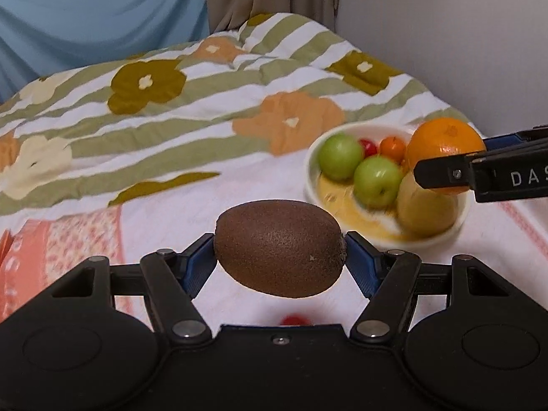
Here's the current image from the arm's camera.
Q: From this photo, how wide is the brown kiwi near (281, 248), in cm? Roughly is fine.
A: 6 cm.
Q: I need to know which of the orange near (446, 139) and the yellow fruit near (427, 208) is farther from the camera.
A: The yellow fruit.
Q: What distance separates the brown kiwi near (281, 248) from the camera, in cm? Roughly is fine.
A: 13 cm.
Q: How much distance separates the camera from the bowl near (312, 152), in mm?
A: 361 mm.
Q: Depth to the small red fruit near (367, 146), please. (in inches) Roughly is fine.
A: 15 in.
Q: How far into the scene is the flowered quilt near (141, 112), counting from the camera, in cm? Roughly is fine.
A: 79 cm.
